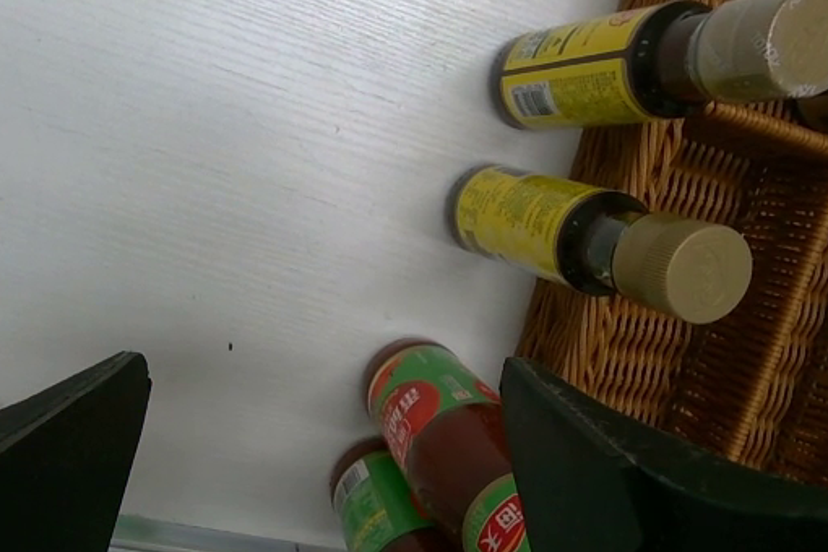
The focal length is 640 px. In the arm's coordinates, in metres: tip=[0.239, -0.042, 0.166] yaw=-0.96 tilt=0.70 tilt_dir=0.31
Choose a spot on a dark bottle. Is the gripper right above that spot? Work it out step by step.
Dark bottle: pixel (645, 64)
Going straight down, the gripper lands at: (254, 262)
Error right in the picture ≈ 0.115 m
Error up in the picture ≈ 0.077 m
Picture right, in the arm's axes = (cos(yaw), sin(yaw)) = (cos(-0.96), sin(-0.96)) = (0.574, -0.819)
Picture up, in the arm's axes = (-sin(yaw), cos(yaw)) = (0.819, 0.574)
Move = error right × picture right + error up × picture up = 0.115 × (0.574, -0.819) + 0.077 × (0.819, 0.574) = (0.129, -0.050) m
Target = tip + move = (0.239, -0.042) + (0.129, -0.050) = (0.368, -0.092) m
Distance to move = √(0.129² + (-0.050)²) = 0.138 m
Lined up (within 0.02 m)? 0.138 ≥ 0.02, so no
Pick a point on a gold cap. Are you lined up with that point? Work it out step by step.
Gold cap: pixel (682, 267)
Going straight down, the gripper lands at: (254, 262)
Error right in the picture ≈ 0.099 m
Error up in the picture ≈ 0.020 m
Picture right, in the arm's axes = (cos(yaw), sin(yaw)) = (cos(-0.96), sin(-0.96)) = (0.574, -0.819)
Picture up, in the arm's axes = (-sin(yaw), cos(yaw)) = (0.819, 0.574)
Move = error right × picture right + error up × picture up = 0.099 × (0.574, -0.819) + 0.020 × (0.819, 0.574) = (0.073, -0.070) m
Target = tip + move = (0.239, -0.042) + (0.073, -0.070) = (0.312, -0.112) m
Distance to move = √(0.073² + (-0.070)²) = 0.101 m
Lined up (within 0.02 m)? 0.101 ≥ 0.02, so no
